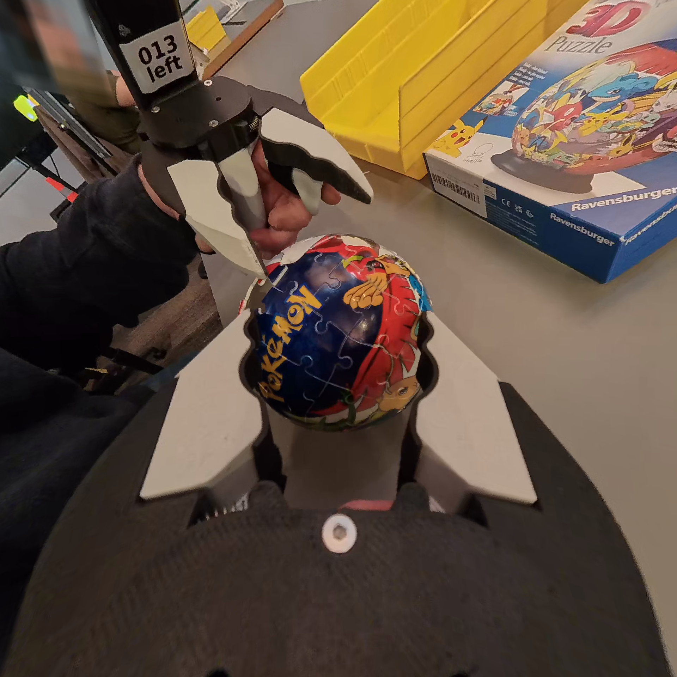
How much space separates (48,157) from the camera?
2.750m

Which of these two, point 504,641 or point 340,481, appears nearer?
point 504,641

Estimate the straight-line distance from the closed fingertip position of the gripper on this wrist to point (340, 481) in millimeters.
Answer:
142

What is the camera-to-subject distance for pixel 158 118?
0.182 metres

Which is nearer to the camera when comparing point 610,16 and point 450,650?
point 450,650

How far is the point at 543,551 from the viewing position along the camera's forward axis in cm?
5.1

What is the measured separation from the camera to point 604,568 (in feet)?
0.161

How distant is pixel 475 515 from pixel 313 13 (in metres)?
1.453

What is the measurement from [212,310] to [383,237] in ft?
5.266

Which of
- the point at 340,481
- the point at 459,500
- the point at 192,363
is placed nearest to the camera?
the point at 459,500

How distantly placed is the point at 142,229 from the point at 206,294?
168.5 centimetres

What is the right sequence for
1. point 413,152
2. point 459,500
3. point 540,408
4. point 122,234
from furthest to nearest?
point 413,152
point 122,234
point 540,408
point 459,500

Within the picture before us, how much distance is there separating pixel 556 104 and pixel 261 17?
65.58 inches

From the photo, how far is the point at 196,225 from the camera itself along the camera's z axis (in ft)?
0.512

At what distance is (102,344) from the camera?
0.384 metres

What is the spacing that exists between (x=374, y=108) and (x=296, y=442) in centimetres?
48.7

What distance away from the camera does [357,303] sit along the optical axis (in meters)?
0.135

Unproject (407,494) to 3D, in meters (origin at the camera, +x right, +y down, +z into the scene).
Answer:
(0.014, 0.032, 0.059)

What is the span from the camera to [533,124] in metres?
0.225

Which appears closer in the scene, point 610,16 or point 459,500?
point 459,500

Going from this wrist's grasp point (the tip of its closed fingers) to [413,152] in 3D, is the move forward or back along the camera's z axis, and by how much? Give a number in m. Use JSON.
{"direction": "forward", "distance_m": 0.147}

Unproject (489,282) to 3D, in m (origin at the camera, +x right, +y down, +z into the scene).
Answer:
(0.126, -0.047, 0.238)

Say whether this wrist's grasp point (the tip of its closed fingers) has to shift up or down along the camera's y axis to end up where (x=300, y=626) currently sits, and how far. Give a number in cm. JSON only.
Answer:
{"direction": "down", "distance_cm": 5.5}

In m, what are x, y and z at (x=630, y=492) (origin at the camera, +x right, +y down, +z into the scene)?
(0.154, 0.081, 0.149)

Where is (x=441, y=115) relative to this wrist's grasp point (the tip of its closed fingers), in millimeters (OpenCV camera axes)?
(105, -212, 136)

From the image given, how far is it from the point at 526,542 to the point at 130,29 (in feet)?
0.869

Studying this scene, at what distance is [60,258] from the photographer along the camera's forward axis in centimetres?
28.4
